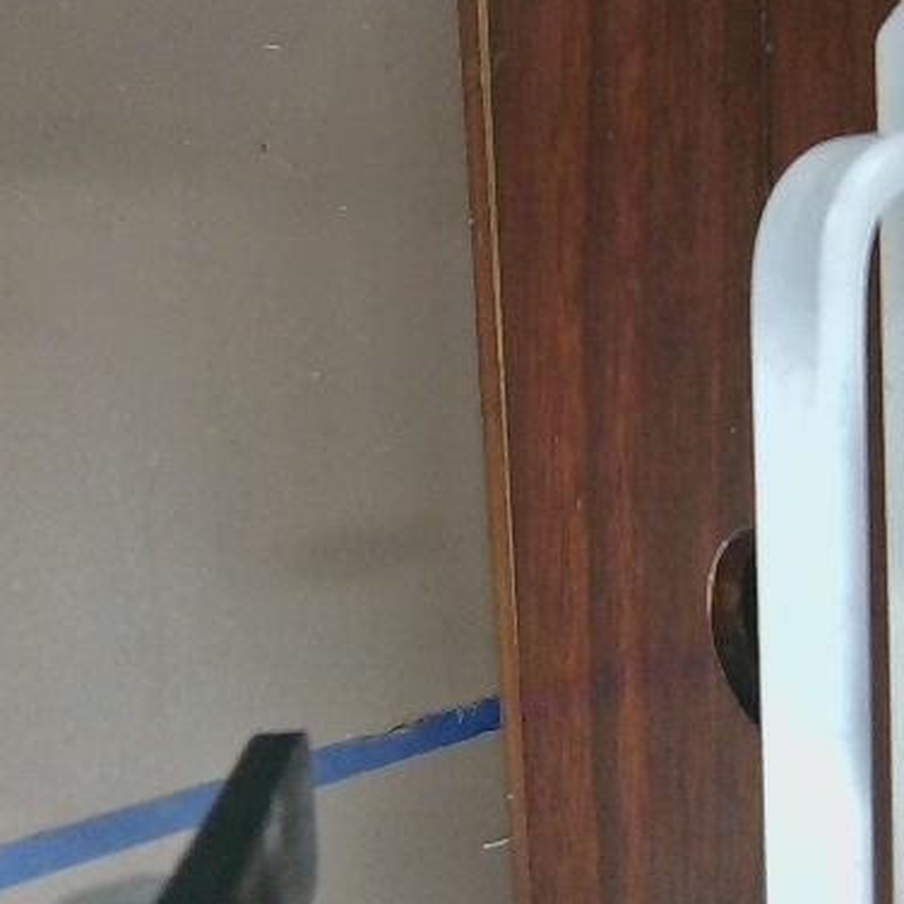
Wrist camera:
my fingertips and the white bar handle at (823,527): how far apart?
5.0 cm
